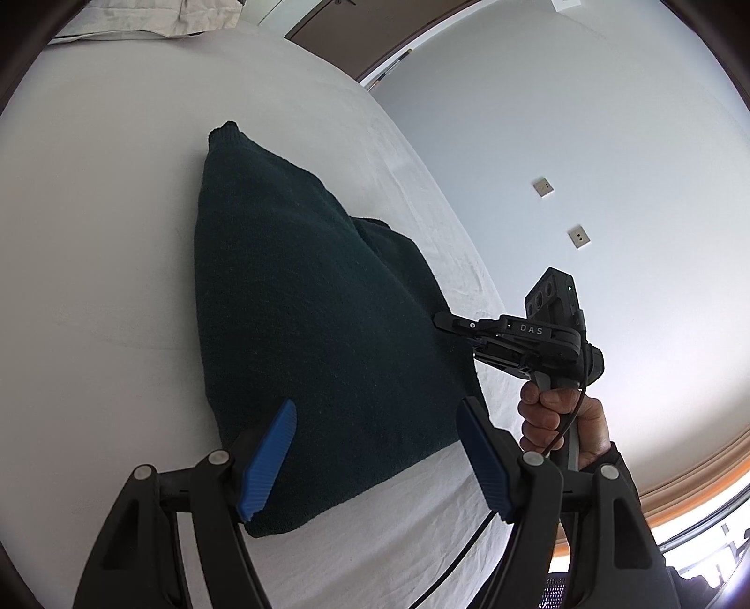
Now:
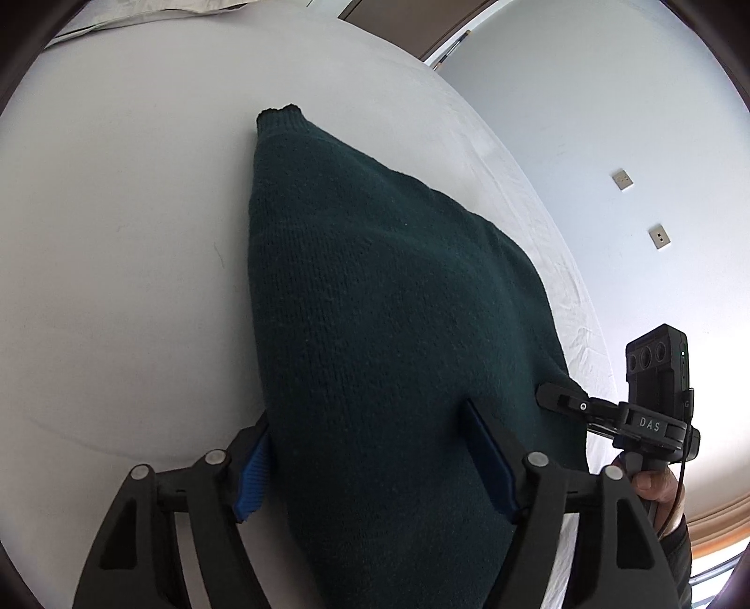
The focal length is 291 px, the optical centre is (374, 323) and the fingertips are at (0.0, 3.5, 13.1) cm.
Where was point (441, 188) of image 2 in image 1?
[337, 195]
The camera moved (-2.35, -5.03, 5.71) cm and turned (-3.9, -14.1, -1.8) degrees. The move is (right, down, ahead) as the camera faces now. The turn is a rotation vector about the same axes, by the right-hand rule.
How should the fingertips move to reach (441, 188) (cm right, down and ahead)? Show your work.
In image 1: (337, 195)
Lens distortion: too large to triangulate
Depth ≈ 30.0 cm
Right of the camera ≈ 7.8 cm
Down from the camera ≈ -15.5 cm
Offset = (right, down, depth) − fingertips = (7.8, -15.5, 30.0) − (0.0, 3.5, 13.1) = (7.8, -19.0, 16.9) cm
If I closed now, would that point be between the fingertips? no
